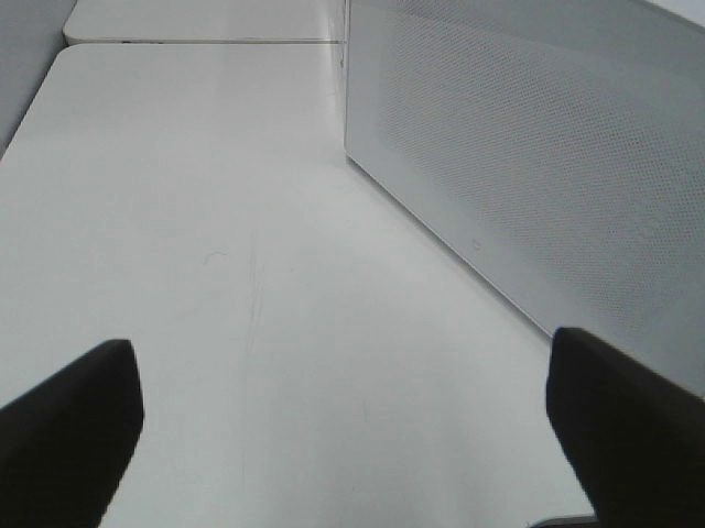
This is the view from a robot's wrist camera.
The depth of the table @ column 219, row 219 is 486 mm.
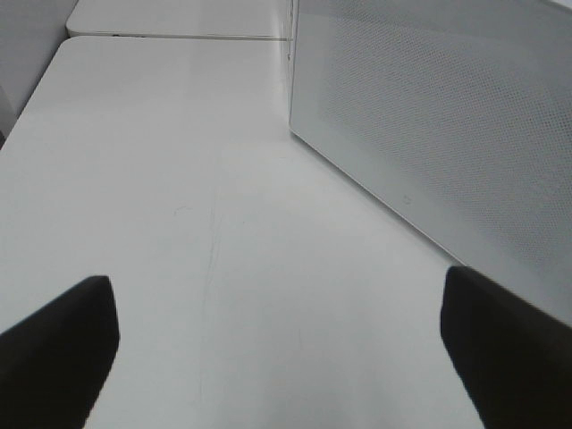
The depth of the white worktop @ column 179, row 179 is 489 mm.
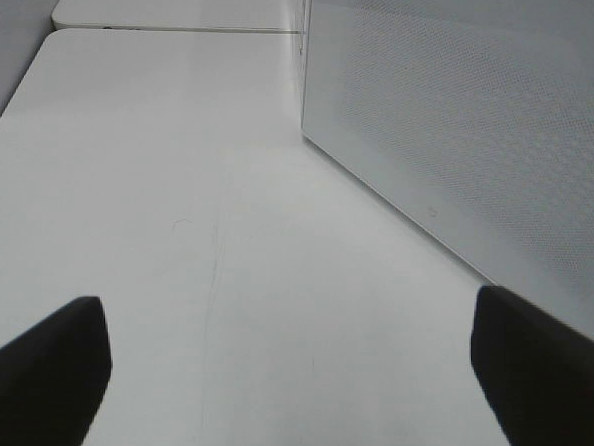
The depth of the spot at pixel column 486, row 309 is 114 mm.
